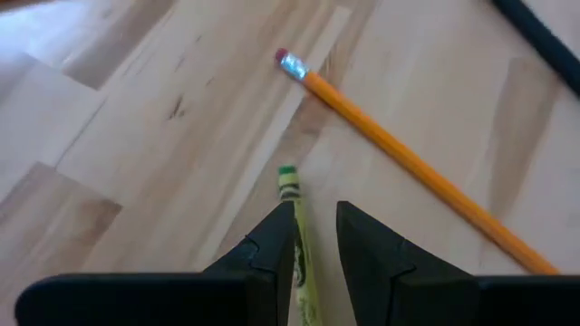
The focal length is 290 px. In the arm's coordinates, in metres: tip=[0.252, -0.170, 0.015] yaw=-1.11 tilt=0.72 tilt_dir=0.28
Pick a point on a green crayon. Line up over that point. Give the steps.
Green crayon: pixel (290, 184)
Spot straight below the gripper: (306, 226)
Gap right in the picture ≈ -0.009 m
Gap up in the picture ≈ 0.019 m
Picture right, in the arm's axes = (cos(yaw), sin(yaw)) = (cos(-1.11), sin(-1.11)) = (0.445, -0.896)
Picture up, in the arm's axes = (-sin(yaw), cos(yaw)) = (0.896, 0.445)
Move = gap right × picture right + gap up × picture up = -0.009 × (0.445, -0.896) + 0.019 × (0.896, 0.445) = (0.013, 0.017) m
Goal = tip + move = (0.252, -0.170) + (0.013, 0.017) = (0.265, -0.153) m
Distance to move = √(0.013² + 0.017²) = 0.021 m
Lined up to begin with (within 0.02 m)? 0.021 ≥ 0.02, so no
